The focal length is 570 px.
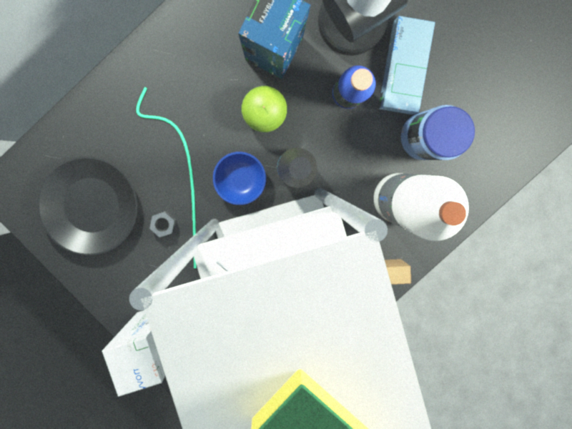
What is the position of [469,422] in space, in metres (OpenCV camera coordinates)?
(0.607, 0.688, 1.874)

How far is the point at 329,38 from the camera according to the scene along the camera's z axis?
93.9 centimetres

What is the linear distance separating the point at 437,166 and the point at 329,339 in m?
0.62

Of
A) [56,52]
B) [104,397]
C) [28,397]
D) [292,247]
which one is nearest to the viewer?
[292,247]

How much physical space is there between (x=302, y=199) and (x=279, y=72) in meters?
0.22

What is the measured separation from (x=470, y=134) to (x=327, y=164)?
0.833 feet

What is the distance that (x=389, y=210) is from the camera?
34.35 inches

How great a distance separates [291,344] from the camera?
0.45 m

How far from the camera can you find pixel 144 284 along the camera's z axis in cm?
45.5

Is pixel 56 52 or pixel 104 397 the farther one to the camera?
pixel 104 397

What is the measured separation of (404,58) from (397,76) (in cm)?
3.2

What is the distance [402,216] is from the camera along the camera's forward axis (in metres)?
0.79

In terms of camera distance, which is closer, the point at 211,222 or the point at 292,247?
the point at 292,247

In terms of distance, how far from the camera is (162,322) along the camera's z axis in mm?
447

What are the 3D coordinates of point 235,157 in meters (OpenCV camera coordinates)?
(-0.087, -0.098, 0.972)

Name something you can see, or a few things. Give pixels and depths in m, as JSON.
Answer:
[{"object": "bowl", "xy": [239, 178], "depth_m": 0.987}, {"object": "box", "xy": [134, 357], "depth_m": 0.802}]

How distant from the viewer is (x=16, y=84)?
1.15 m

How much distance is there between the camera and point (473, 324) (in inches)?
72.62
